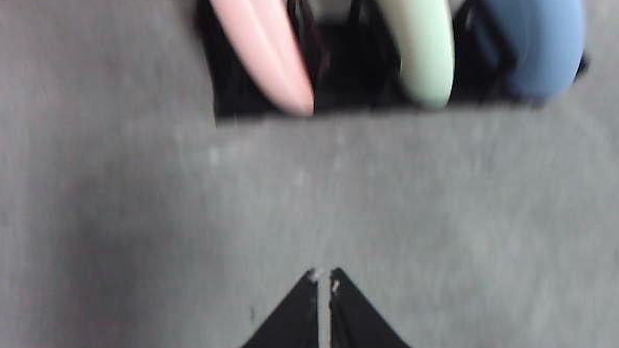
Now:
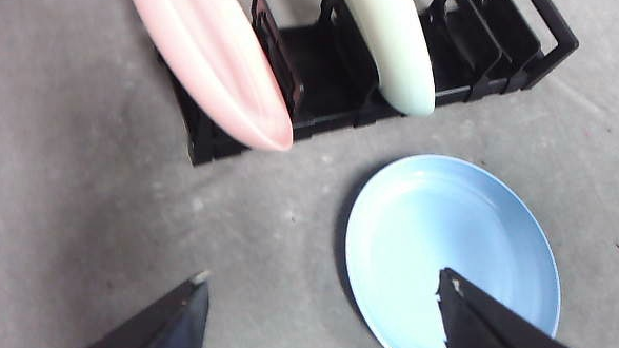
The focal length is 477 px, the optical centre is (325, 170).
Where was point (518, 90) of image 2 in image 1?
[529, 107]
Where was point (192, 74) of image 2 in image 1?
[233, 7]
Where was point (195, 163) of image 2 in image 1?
[216, 121]
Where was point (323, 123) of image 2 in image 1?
[342, 105]
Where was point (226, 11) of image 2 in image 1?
out of view
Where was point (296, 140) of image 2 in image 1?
[315, 114]
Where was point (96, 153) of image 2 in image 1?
[126, 97]
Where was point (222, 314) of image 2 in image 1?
[225, 259]
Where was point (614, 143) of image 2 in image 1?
[618, 170]
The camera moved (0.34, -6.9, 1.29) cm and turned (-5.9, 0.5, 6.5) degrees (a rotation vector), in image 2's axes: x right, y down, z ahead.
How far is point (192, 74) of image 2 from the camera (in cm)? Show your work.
Match in image 1: (233, 7)
Lens distortion: small
Without the rotation = (233, 7) rotated by (5.9, -0.5, -6.5) degrees = (203, -38)
Shift in y = -38 - 74 = -112 px
Pixels from centre = -38 - 170 = -208 px
Depth = (focal length * move down - pixels from centre * move ahead) / shift = (477 * (-6.9) - (-208) * 1.29) / (-112) = (-3291.3 - (-268.32)) / (-112) = -3022.98 / (-112) = 27.0 cm
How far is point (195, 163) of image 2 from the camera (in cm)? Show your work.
Match in image 1: (216, 121)
Lens distortion: small
Without the rotation = (216, 121) rotated by (5.9, -0.5, -6.5) degrees = (202, 84)
Shift in y = 84 - 163 = -79 px
Pixels from centre = 84 - 170 = -86 px
Depth = (focal length * move down - pixels from centre * move ahead) / shift = (477 * (-6.9) - (-86) * 1.29) / (-79) = (-3291.3 - (-110.94)) / (-79) = -3180.36 / (-79) = 40.3 cm
